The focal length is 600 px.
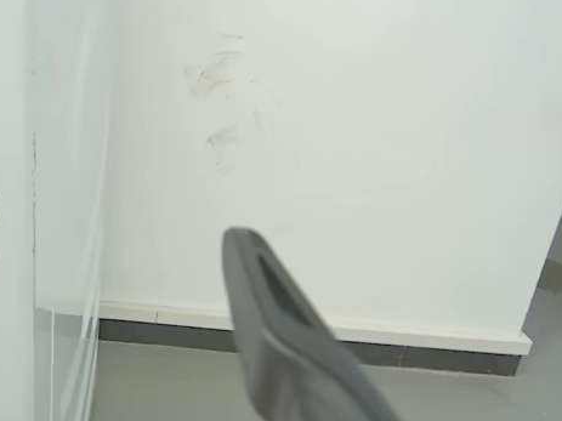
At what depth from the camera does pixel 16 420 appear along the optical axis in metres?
0.314

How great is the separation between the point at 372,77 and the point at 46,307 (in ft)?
2.261

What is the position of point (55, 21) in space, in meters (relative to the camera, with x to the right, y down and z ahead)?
(-0.104, -0.091, 0.266)

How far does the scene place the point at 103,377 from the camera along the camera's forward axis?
0.913 meters

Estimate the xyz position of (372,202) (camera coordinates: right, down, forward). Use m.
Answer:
(0.130, -0.013, 0.981)

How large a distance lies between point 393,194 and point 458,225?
11.2 centimetres

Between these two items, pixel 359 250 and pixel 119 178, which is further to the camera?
pixel 359 250

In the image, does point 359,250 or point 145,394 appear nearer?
point 145,394

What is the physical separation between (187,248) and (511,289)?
1.672 feet

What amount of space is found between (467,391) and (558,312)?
385mm

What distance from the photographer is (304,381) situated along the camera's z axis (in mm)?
85

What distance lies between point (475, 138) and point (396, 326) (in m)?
0.320

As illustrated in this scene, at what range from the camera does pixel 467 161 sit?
38.74 inches

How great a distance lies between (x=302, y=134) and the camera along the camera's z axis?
0.924 meters

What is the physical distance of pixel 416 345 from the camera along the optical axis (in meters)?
1.061

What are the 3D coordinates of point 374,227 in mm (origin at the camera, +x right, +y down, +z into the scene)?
(136, 25, 997)

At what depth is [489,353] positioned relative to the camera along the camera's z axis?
109.3cm

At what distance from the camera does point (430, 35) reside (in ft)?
2.976

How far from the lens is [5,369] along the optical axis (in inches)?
11.79

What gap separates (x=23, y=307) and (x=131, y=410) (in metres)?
0.630

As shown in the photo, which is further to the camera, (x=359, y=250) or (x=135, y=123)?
(x=359, y=250)
